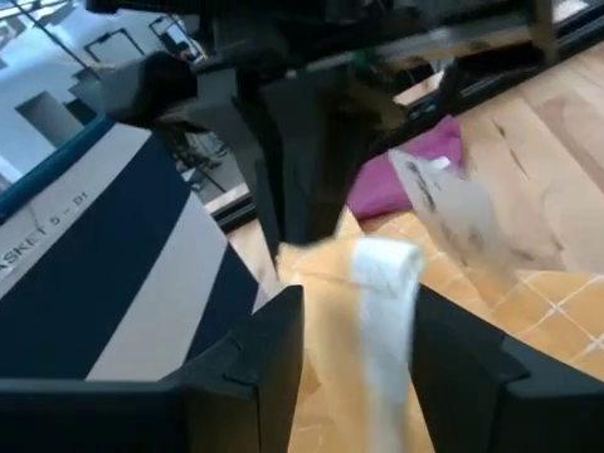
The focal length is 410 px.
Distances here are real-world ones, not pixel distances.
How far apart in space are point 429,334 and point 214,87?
0.123m

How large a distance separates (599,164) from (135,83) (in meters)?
0.361

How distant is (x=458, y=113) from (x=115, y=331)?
486 millimetres

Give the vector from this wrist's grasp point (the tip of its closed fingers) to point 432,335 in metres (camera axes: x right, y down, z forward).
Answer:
(0.012, 0.002, -0.026)

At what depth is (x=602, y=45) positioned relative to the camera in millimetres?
459

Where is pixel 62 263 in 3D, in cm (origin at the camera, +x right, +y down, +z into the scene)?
(-13.8, 2.2, 24.1)

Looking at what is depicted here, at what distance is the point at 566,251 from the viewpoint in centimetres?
29.3

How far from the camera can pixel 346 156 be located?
0.526 ft

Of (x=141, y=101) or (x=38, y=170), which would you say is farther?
(x=38, y=170)

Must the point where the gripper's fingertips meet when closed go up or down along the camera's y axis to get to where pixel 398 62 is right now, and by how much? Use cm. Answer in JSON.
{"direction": "up", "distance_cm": 7.5}

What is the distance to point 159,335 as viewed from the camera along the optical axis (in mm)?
302

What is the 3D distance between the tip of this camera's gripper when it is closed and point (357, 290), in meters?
0.004

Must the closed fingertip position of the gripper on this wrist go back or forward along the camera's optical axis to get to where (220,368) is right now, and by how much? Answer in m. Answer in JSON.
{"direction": "back", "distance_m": 0.047}

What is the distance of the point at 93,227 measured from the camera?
0.272 metres

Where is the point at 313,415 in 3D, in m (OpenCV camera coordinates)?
(0.010, 0.151, 0.322)

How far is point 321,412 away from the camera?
1.052 feet

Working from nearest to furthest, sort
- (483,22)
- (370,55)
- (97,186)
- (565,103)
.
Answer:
(483,22), (370,55), (97,186), (565,103)

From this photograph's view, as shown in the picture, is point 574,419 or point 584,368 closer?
point 574,419

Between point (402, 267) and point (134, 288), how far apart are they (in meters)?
0.238

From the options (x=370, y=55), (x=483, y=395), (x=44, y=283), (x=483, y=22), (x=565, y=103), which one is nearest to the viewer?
(x=483, y=395)

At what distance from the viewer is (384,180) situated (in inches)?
19.92

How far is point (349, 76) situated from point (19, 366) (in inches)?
8.15

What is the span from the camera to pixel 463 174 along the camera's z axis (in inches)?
17.32

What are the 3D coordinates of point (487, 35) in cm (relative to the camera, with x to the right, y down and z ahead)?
(5.3, -5.4, 11.4)

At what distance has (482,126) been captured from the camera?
485mm

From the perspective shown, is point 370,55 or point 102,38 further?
point 102,38

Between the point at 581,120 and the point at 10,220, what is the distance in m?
0.471
